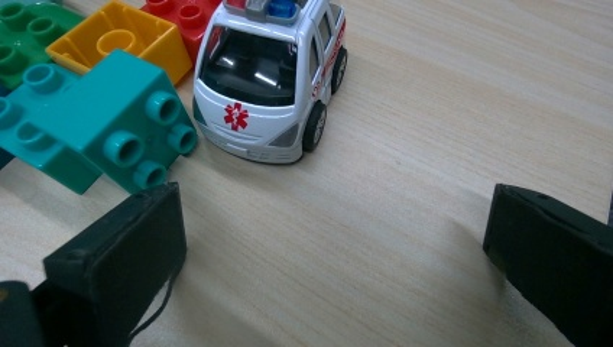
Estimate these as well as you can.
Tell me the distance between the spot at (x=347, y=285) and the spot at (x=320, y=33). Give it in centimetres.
7.6
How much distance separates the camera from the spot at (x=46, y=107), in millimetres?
84
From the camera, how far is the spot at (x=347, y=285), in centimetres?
9.2
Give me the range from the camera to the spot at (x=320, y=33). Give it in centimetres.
9.7
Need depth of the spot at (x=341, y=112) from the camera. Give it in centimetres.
12.2
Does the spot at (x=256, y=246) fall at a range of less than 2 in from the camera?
no
